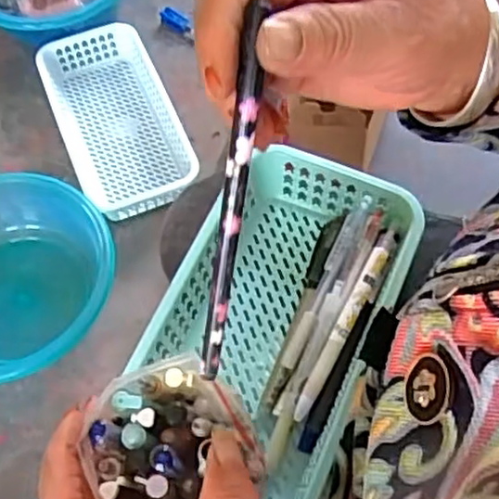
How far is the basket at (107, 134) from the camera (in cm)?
81.7
